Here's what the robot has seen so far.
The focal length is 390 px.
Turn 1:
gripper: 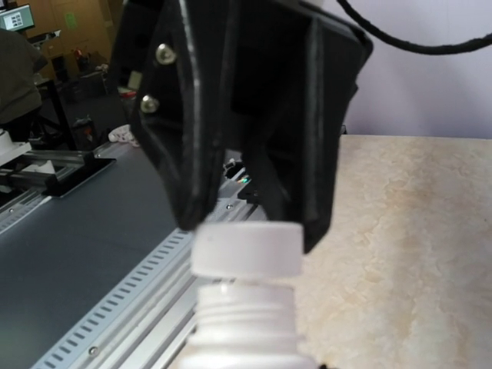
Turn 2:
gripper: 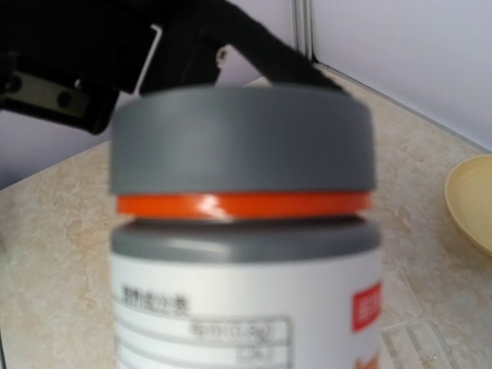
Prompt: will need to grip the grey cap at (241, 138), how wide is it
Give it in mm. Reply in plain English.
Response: I'd put it at 14 mm.

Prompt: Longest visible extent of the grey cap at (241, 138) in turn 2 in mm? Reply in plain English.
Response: Approximately 45 mm.

